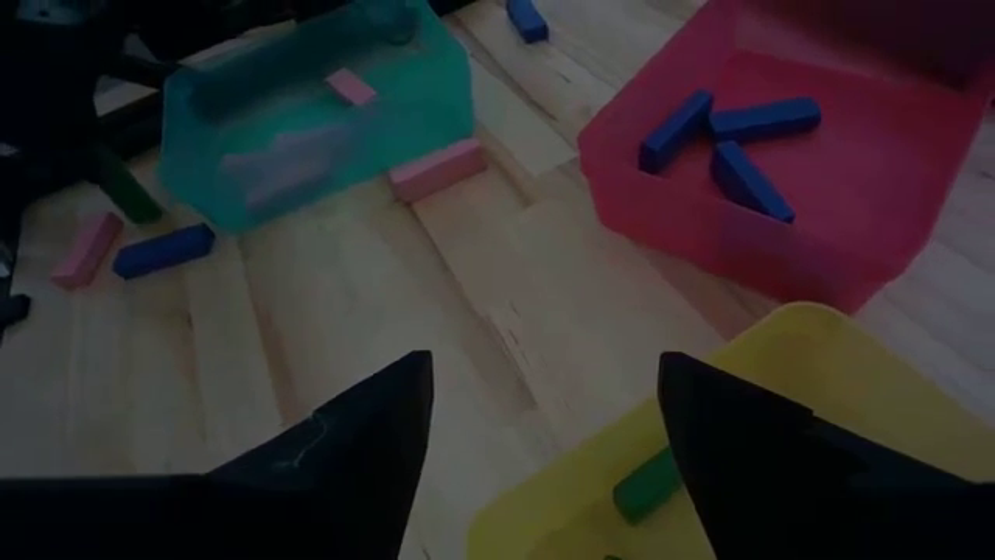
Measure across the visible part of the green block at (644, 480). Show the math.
Physical span ≈ 2.0 cm
Endpoints: (635, 469), (661, 502)
Span in pixels = √((661 - 635)² + (502 - 469)²) = 42 px
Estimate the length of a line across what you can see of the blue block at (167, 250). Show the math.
Physical span ≈ 8.2 cm
Endpoints: (114, 267), (214, 236)
Span in pixels = √((214 - 114)² + (267 - 236)²) = 105 px
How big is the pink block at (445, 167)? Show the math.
Physical span ≈ 7.7 cm
Endpoints: (392, 189), (483, 152)
Span in pixels = √((483 - 392)² + (189 - 152)²) = 98 px
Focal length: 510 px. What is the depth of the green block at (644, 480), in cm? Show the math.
Distance = focal length × physical span / span in pixels = 510 × 2.0 / 42 = 24.3 cm
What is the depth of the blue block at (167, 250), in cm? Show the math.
Distance = focal length × physical span / span in pixels = 510 × 8.2 / 105 = 39.8 cm
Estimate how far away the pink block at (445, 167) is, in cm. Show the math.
Distance = focal length × physical span / span in pixels = 510 × 7.7 / 98 = 40.1 cm
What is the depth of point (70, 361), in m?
0.37
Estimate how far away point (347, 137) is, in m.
0.40
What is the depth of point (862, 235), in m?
0.31
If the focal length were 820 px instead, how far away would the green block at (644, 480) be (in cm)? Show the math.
Distance = focal length × physical span / span in pixels = 820 × 2.0 / 42 = 39.0 cm
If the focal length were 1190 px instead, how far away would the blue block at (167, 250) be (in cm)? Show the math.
Distance = focal length × physical span / span in pixels = 1190 × 8.2 / 105 = 92.9 cm
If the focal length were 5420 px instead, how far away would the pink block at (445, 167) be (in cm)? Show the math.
Distance = focal length × physical span / span in pixels = 5420 × 7.7 / 98 = 425.9 cm
